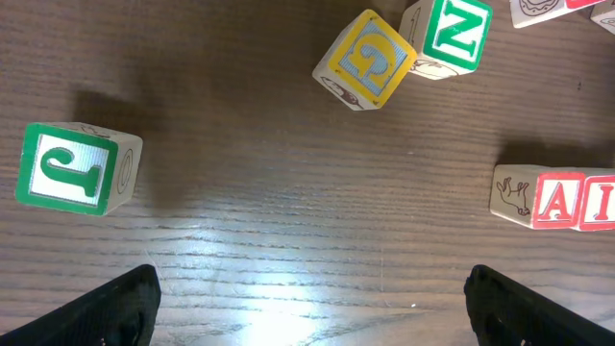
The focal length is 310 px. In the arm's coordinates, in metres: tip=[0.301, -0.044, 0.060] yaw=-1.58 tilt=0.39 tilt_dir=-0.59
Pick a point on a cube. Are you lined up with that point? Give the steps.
Cube: pixel (556, 201)
Going straight down, the gripper lands at: (277, 219)
Offset right in the picture ≈ 0.142 m
Offset up in the picture ≈ 0.011 m
Picture right, in the arm's axes = (cos(yaw), sin(yaw)) = (cos(-1.58), sin(-1.58)) = (-0.009, -1.000)
Picture up, in the arm's axes = (-sin(yaw), cos(yaw)) = (1.000, -0.009)
Move = offset right · picture right + offset up · picture up = 0.142 · (-0.009, -1.000) + 0.011 · (1.000, -0.009) = (0.010, -0.142) m
Goal = tip + move = (0.301, -0.044) + (0.010, -0.142) = (0.311, -0.186) m
Distance to move = √(0.010² + (-0.142)²) = 0.142 m
Lined up (within 0.02 m)? 0.142 ≥ 0.02, so no
